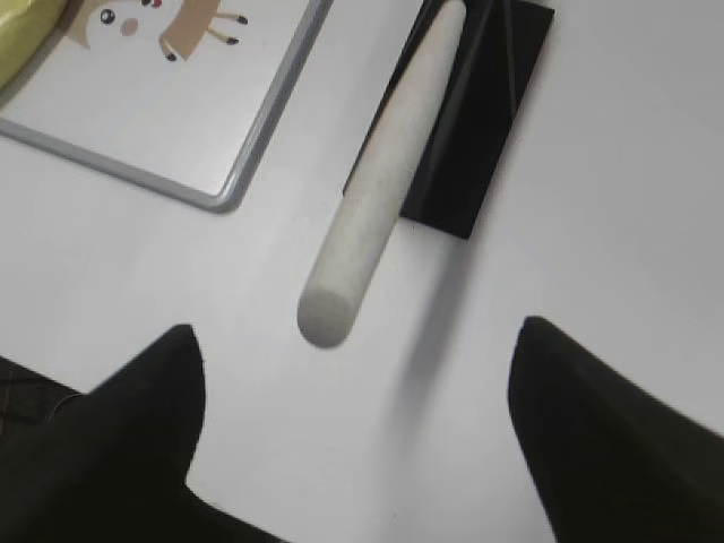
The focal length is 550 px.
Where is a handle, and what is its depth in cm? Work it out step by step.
Location: (360, 231)
Opposite edges: (359, 160), (411, 182)
Apparent size = √((411 − 359)² + (182 − 160)²) = 56 px
Actual size ≈ 1.8 cm
Distance = focal length × actual size ÷ apparent size = 550 × 1.8 ÷ 56 = 17.7 cm
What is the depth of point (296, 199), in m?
0.324
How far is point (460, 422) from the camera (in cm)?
29.1
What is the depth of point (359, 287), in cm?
16.6
